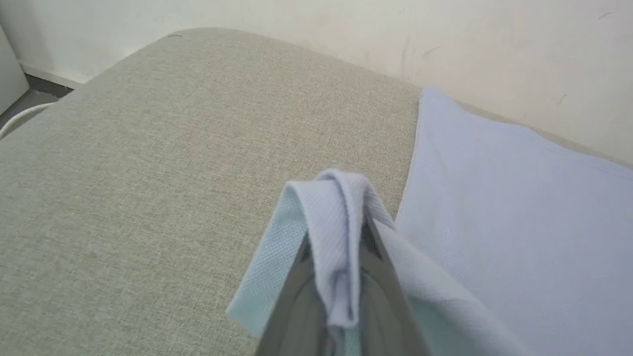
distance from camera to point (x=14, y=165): 0.224 metres
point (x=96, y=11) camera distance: 0.660 metres
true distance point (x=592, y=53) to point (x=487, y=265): 0.434 metres
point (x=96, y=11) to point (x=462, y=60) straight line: 0.706 metres
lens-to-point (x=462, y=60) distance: 0.494 metres
